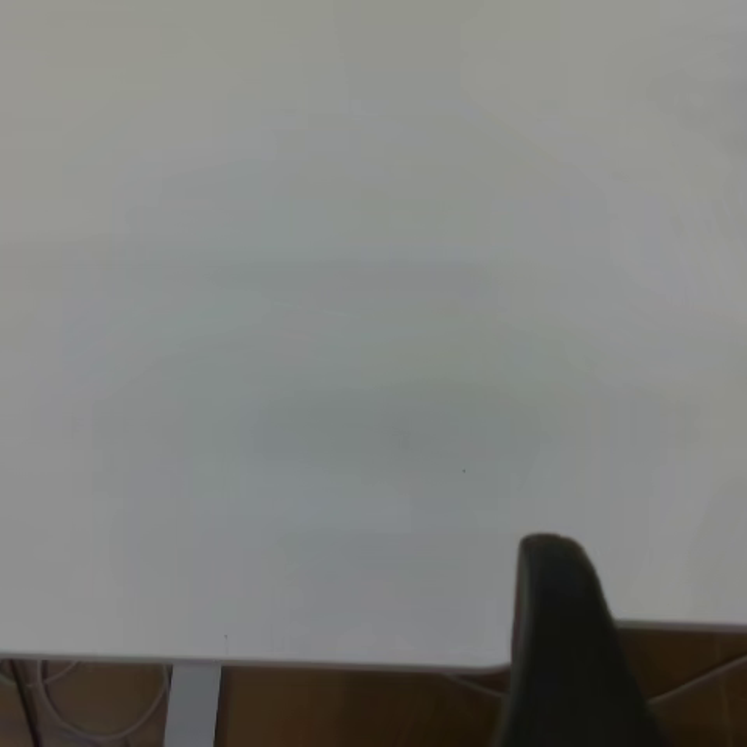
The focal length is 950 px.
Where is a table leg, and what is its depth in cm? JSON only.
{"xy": [193, 705], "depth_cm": 126.8}
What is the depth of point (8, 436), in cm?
50.3
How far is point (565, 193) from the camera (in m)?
0.568
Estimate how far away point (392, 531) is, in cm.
48.1
